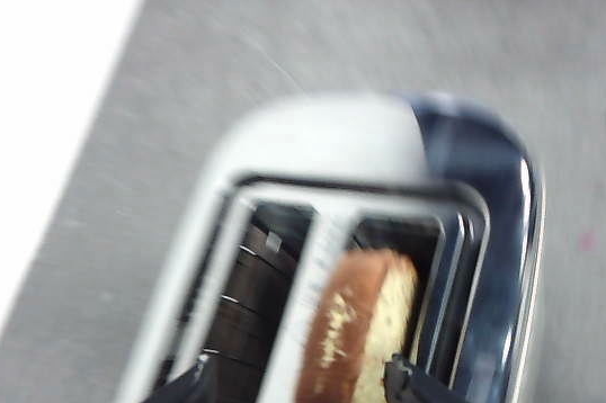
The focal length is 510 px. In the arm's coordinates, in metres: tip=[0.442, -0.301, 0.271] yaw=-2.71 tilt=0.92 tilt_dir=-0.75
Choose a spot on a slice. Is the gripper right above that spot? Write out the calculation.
Slice: at (345, 382)
Going straight down, the gripper lands at: (338, 391)
Gap right in the image ≈ 0.001 m
Gap up in the image ≈ 0.003 m
Image right, in the arm's axes = (cos(yaw), sin(yaw)) = (cos(-2.71), sin(-2.71)) = (-0.908, -0.418)
Image up, in the arm's axes = (-sin(yaw), cos(yaw)) = (0.418, -0.908)
Move = gap right × image right + gap up × image up = 0.001 × (-0.908, -0.418) + 0.003 × (0.418, -0.908) = (0.000, -0.003) m
New position = tip + move = (0.442, -0.301) + (0.000, -0.003) = (0.442, -0.304) m
Distance to move = √(0.000² + (-0.003)²) = 0.003 m
Lined up (within 0.02 m)? 0.003 < 0.02, so yes
